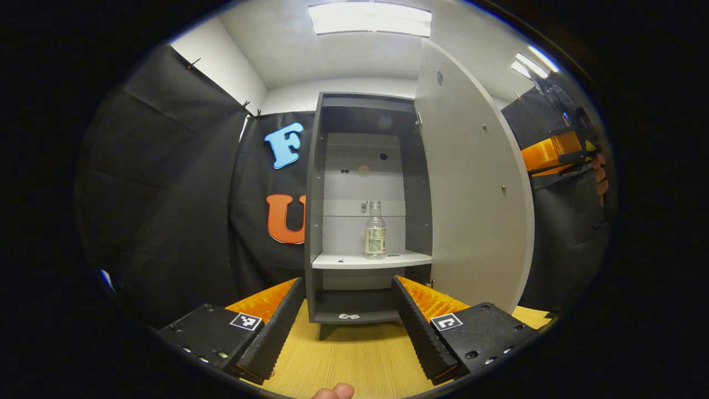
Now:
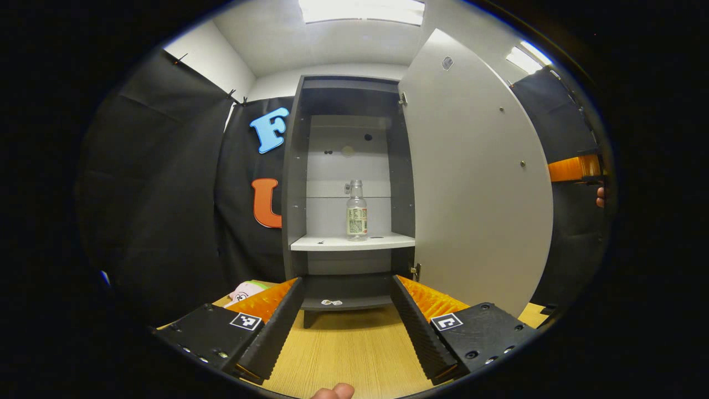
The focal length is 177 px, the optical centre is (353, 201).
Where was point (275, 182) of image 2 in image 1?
[289, 198]
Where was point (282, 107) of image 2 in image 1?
[296, 122]
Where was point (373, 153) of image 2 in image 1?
[388, 172]
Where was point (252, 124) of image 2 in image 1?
[267, 138]
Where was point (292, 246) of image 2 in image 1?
[313, 264]
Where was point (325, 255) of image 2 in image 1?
[343, 272]
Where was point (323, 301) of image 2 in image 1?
[341, 315]
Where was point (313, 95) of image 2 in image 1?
[332, 113]
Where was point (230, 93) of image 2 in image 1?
[244, 105]
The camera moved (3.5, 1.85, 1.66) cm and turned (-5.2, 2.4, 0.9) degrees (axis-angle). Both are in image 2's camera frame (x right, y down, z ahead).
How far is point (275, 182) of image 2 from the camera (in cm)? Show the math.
Same point in image 1: (289, 198)
Lens distortion: small
With the camera's turn undone = (289, 198) rotated by (5.2, -2.4, -0.9) degrees = (280, 183)
Shift in x = 280 - 275 = 5 px, too small to triangulate
Depth: about 85.1 cm
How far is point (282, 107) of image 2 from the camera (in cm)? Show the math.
Same point in image 1: (296, 122)
Lens distortion: too large to triangulate
Depth: about 92.7 cm
